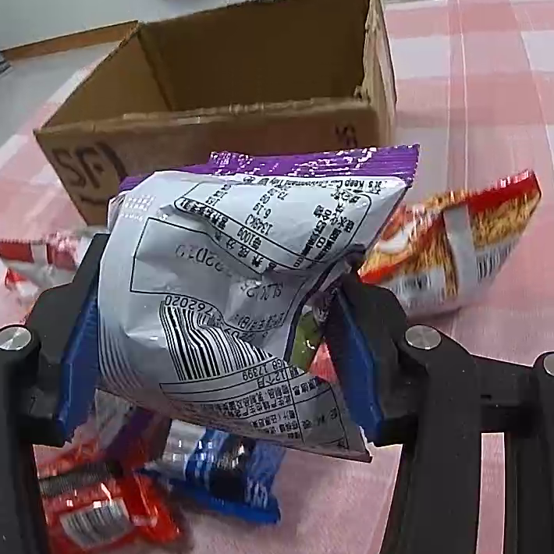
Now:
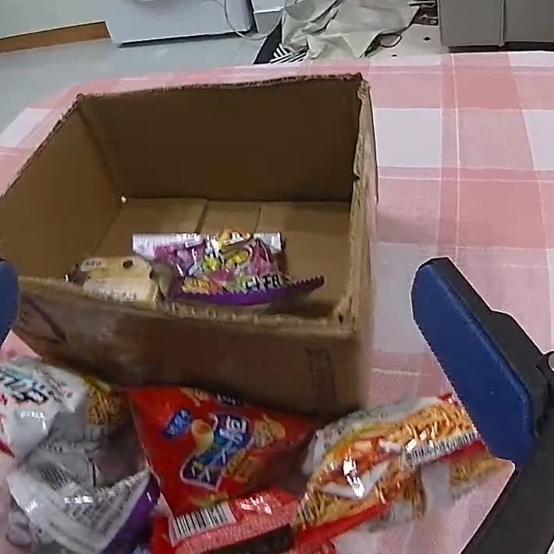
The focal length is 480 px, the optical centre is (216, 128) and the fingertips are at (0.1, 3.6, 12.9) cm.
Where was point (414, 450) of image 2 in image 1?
[437, 208]
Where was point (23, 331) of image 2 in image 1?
[90, 200]
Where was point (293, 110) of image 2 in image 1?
[316, 17]
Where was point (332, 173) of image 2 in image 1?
[353, 72]
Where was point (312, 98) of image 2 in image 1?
[331, 4]
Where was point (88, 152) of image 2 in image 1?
[147, 74]
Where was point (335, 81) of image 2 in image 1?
out of view
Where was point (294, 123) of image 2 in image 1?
[318, 26]
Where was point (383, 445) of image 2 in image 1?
[412, 209]
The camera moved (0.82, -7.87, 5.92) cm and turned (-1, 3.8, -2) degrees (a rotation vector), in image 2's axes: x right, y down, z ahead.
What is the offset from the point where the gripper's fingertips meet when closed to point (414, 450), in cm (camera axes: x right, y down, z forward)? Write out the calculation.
Same point in image 1: (437, 208)
Lens distortion: too large to triangulate
Depth ≈ 12.9 cm
Right of the camera ≈ 6.9 cm
Down from the camera ≈ 11.2 cm
Offset = (right, down, depth) - fingertips = (6.9, 11.2, 12.9) - (0.1, 3.6, 12.9) = (6.8, 7.6, 0.0) cm
Would the fingertips close on that exact spot? no
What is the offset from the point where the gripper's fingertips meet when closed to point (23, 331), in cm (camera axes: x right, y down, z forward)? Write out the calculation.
Same point in image 1: (90, 200)
Lens distortion: too large to triangulate
Depth ≈ 25.1 cm
Right of the camera ≈ -11.5 cm
Down from the camera ≈ 12.1 cm
Offset = (right, down, depth) - fingertips = (-11.5, 12.1, 25.1) - (0.1, 3.6, 12.9) = (-11.6, 8.5, 12.2) cm
Would the fingertips close on that exact spot? no
